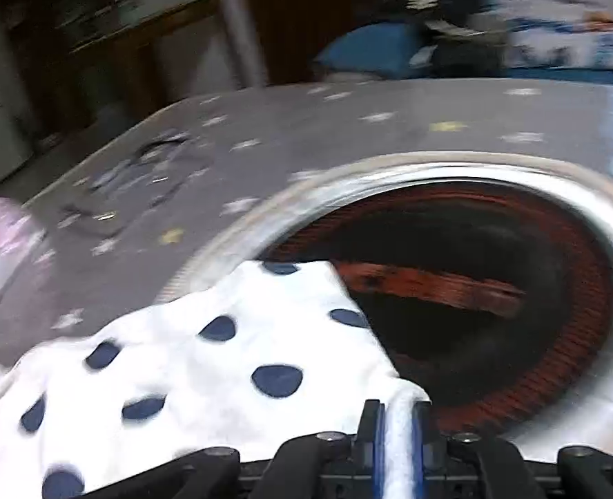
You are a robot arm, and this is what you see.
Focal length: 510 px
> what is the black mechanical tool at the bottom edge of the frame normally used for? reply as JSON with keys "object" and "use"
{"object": "gripper", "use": "grasping and moving objects"}
> Point (x=298, y=220) closer than 30 inches to the lens? Return a boolean.
True
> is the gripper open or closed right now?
It looks closed, with white fabric pinched between the fingers.
> What is the distance between the camera and the round black cooktop @ (x=505, y=294)?
Somewhere near 9.8 inches.
> How much distance separates the camera from point (x=64, y=460)?
5.6 inches.
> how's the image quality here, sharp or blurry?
It's fairly blurry, with motion smear most obvious on the table and background.
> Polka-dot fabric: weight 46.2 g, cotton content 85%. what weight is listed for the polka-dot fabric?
46.2 g
> point (x=477, y=72) further than 130 inches from cam
Return a boolean.
False
